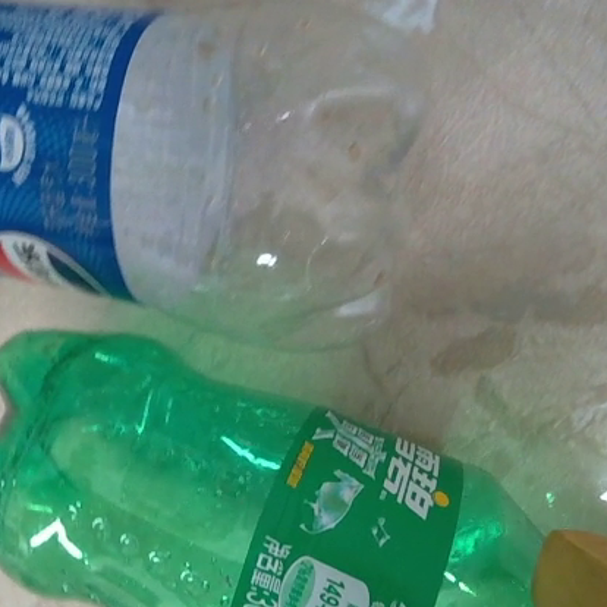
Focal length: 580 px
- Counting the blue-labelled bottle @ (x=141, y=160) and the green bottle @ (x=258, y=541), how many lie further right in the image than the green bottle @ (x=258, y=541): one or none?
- None.
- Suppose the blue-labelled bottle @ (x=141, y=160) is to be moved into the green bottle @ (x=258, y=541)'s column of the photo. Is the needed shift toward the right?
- Yes.
